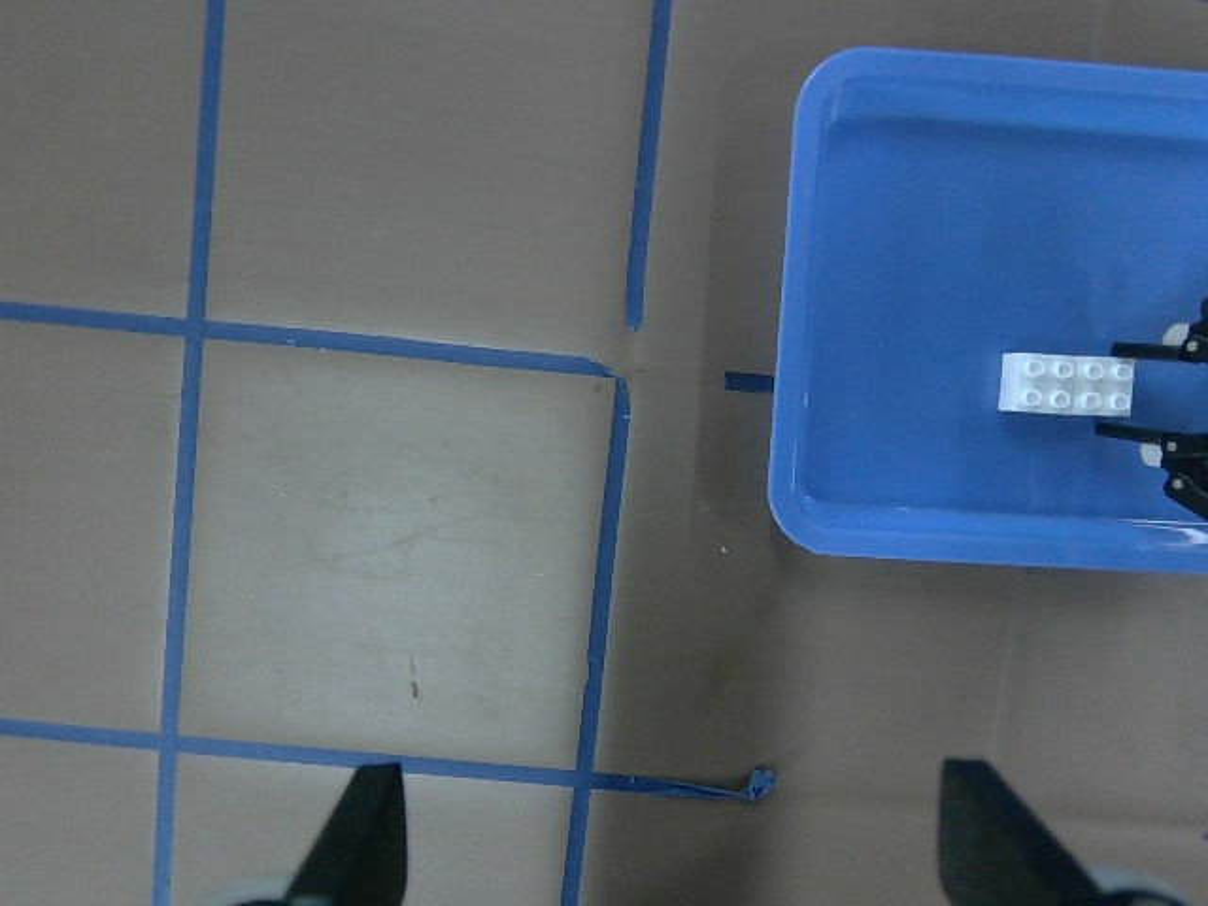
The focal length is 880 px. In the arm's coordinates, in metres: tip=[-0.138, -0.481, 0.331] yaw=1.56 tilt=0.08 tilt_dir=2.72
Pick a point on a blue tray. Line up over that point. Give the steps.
Blue tray: at (988, 206)
Spot straight below the gripper: (618, 531)
Gap right in the picture: about 0.211 m
Gap up in the picture: about 0.177 m
Picture right, in the arm's axes = (cos(yaw), sin(yaw)) = (cos(1.56), sin(1.56)) = (0.011, 1.000)
Picture up, in the arm's axes = (-sin(yaw), cos(yaw)) = (-1.000, 0.011)
Move = gap right * picture right + gap up * picture up = 0.211 * (0.011, 1.000) + 0.177 * (-1.000, 0.011) = (-0.175, 0.213) m
New position = tip + move = (-0.138, -0.481) + (-0.175, 0.213) = (-0.313, -0.268) m
Distance to move = sqrt((-0.175)^2 + 0.213^2) = 0.276 m
Already lined up (within 0.02 m)? 0.276 >= 0.02, so no
